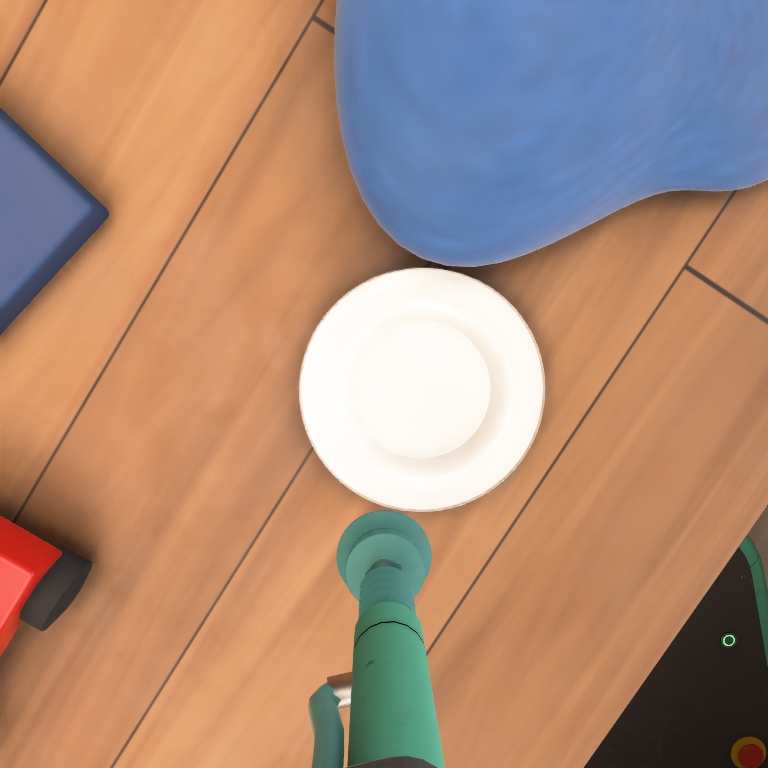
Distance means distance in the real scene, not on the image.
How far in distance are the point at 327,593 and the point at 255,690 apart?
60mm

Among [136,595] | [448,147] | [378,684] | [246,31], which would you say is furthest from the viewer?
[136,595]

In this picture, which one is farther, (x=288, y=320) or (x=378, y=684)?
(x=288, y=320)

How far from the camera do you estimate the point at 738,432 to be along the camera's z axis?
12.01 inches

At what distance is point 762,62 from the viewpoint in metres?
0.261

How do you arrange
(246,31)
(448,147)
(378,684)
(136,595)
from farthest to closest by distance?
(136,595) > (246,31) > (448,147) > (378,684)

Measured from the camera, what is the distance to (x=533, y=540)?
0.309 metres

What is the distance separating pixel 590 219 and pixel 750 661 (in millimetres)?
838

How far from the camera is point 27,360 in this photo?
0.295 meters

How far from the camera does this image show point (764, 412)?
11.98 inches

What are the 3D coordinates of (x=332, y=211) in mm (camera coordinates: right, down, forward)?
(-23, -78, 290)

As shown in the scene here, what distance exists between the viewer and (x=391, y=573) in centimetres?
19.3

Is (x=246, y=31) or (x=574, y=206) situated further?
(x=246, y=31)

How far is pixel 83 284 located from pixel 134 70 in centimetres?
9.6

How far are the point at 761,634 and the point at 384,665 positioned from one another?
0.918 metres

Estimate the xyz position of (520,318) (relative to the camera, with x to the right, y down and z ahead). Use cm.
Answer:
(6.0, -2.9, 28.5)

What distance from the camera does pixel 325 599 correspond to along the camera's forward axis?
31.0 cm

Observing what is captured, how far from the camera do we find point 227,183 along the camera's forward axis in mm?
288

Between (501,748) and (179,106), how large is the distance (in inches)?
13.33

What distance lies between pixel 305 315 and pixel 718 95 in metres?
0.194

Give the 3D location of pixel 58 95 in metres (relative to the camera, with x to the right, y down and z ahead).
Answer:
(-0.142, -0.126, 0.283)

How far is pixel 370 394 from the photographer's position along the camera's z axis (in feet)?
0.966

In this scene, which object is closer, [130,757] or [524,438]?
[524,438]
